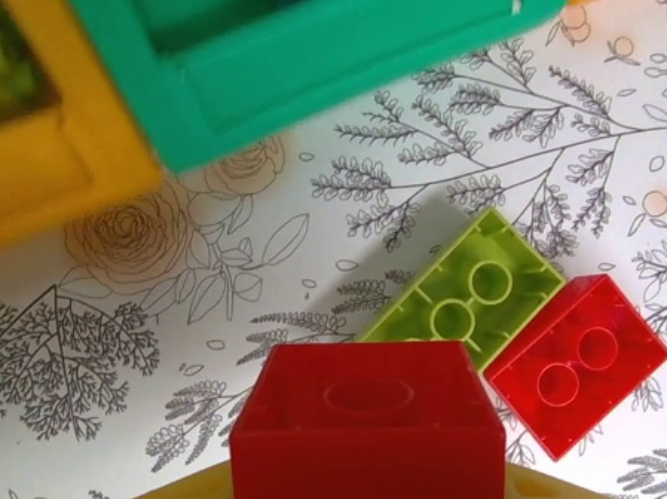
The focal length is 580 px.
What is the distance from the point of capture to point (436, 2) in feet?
0.499

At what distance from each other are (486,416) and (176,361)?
134 mm

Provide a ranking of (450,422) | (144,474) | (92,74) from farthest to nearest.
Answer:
(144,474) → (92,74) → (450,422)

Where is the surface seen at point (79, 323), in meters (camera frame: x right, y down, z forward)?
(-0.078, 0.023, 0.180)

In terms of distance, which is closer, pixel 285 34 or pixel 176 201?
pixel 285 34

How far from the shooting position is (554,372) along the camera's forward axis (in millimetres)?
164

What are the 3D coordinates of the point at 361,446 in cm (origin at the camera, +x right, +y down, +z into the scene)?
(0.3, 2.1, 6.2)

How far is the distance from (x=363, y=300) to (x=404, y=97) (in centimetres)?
6.8

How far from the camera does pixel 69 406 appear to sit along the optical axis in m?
0.177

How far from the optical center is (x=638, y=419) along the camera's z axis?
0.185 meters

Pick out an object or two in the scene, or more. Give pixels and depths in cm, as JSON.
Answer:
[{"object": "light green brick", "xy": [465, 294], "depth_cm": 16.8}, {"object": "smaller red brick", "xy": [578, 366], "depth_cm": 16.6}]

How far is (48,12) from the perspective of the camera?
0.129 meters

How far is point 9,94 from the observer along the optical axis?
16.5 centimetres

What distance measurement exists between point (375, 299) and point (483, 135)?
2.55 inches

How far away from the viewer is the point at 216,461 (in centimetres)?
17.8

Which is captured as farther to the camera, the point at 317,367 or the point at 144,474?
the point at 144,474

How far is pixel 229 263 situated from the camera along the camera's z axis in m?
0.184

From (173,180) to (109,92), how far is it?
0.157ft
